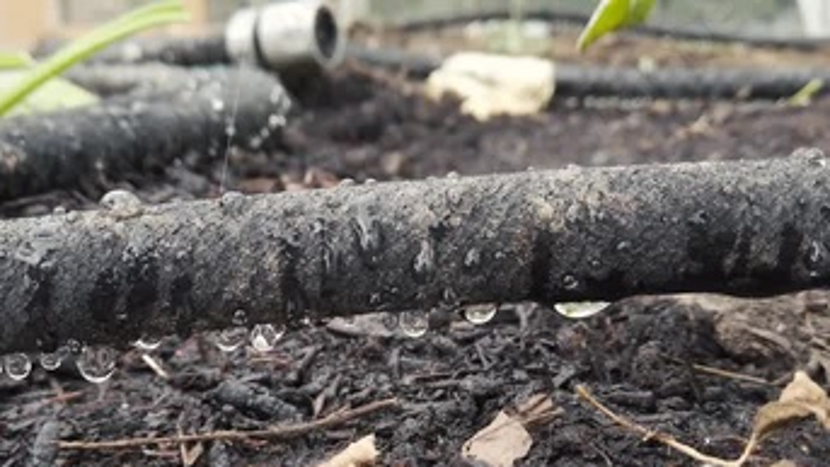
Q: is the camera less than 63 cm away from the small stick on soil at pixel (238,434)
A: Yes.
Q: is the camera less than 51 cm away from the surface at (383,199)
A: Yes.
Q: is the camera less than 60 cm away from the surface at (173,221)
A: Yes.
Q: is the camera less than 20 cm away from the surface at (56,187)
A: No.
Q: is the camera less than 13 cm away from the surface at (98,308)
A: No.
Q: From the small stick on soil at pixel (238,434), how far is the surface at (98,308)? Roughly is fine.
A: About 3 cm.
